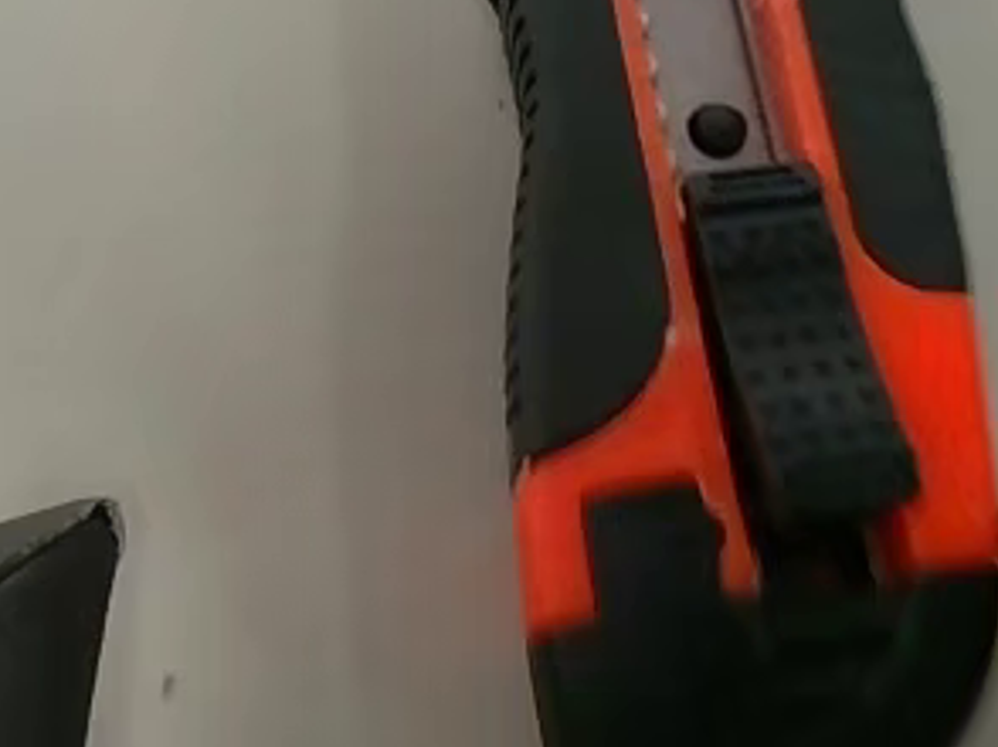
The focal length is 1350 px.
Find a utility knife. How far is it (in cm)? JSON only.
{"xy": [728, 307], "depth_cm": 10.0}
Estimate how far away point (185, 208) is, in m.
0.122
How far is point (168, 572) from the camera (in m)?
0.112
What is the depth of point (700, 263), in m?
0.102
